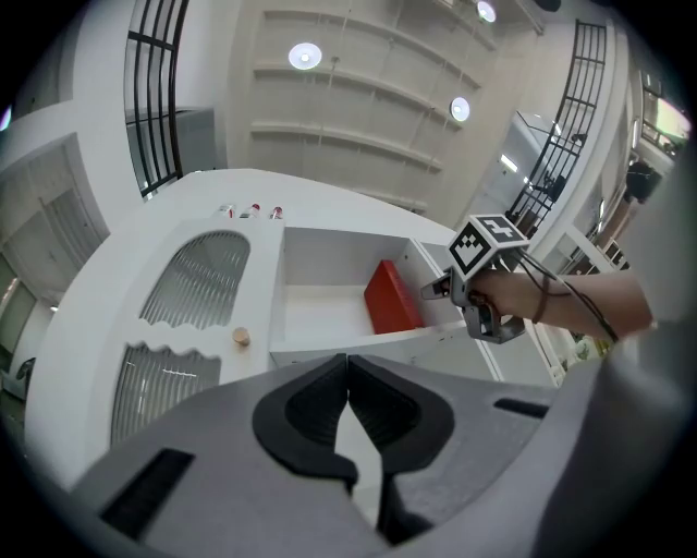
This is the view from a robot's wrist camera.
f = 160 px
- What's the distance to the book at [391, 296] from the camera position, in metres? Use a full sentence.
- The book at [391, 296] has a depth from the camera of 0.440 metres.
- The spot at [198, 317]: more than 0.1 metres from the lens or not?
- Yes
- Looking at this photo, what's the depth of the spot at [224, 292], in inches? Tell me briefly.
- The spot at [224, 292] is at a depth of 9.3 inches.
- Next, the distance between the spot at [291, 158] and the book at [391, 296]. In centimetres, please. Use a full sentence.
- The actual distance between the spot at [291, 158] and the book at [391, 296] is close to 475.9 centimetres.
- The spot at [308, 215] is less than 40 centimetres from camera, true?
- No
